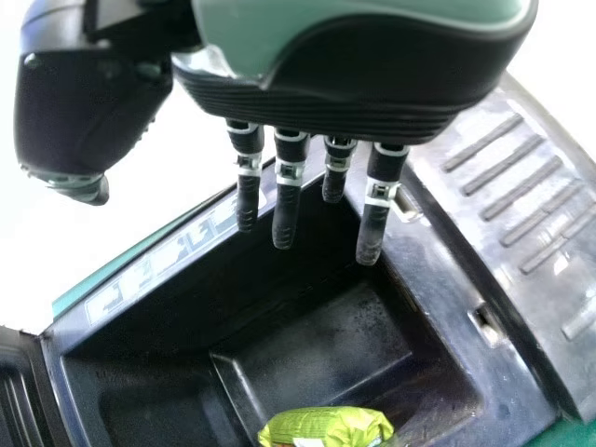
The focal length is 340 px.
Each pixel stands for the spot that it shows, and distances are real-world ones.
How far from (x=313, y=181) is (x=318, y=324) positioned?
1.070 ft

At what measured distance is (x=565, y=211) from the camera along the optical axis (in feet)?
0.514

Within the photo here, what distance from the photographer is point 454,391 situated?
0.229m

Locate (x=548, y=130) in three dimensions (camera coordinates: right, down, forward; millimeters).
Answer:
(147, -44, 176)

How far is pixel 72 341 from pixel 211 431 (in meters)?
0.248

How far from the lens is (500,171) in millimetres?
178

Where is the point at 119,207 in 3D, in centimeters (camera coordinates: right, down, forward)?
(-49.8, 1.5, 80.7)

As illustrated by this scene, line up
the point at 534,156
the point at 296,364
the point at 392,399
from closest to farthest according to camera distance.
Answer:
the point at 534,156 < the point at 392,399 < the point at 296,364

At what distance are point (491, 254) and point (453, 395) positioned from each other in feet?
0.450

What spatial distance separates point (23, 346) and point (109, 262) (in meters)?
0.591

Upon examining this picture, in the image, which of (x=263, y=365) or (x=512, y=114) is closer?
(x=512, y=114)

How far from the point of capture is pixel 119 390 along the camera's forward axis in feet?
0.960

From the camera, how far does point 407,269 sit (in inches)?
8.08

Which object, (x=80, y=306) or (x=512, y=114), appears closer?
(x=512, y=114)

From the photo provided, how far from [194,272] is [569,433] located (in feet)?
0.906

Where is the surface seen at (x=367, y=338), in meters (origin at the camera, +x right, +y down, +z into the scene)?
(0.083, 0.201, 0.471)

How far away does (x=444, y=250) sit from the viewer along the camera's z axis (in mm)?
200

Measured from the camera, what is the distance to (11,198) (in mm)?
889

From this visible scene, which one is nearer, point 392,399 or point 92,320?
point 92,320

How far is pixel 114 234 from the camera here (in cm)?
78.3

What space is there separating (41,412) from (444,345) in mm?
320

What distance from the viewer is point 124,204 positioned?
0.807m

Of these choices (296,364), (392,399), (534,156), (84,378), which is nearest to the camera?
(534,156)
